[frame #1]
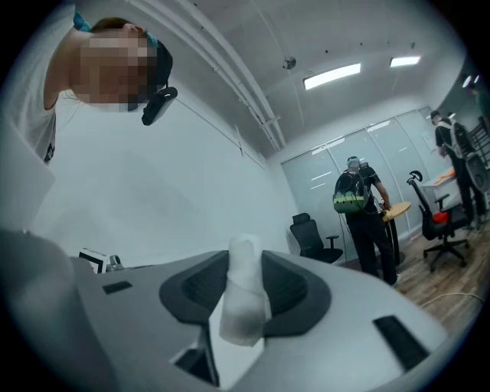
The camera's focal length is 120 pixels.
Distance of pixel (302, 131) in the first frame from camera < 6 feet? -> nope
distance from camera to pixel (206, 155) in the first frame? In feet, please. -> 2.7 feet
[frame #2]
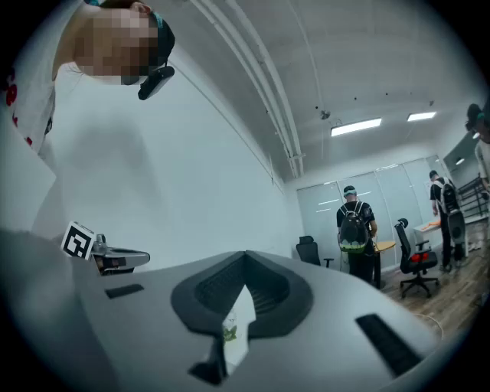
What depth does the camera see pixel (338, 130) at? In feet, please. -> 5.2 feet
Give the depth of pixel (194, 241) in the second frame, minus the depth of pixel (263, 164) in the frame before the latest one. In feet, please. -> -6.1 feet
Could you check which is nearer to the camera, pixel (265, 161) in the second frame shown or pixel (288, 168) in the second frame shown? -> pixel (265, 161) in the second frame shown
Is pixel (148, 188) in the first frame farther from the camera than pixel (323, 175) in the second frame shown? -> nope
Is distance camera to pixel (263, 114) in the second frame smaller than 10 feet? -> yep
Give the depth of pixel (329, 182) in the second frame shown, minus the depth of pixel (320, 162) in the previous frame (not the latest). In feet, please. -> 1.3 feet
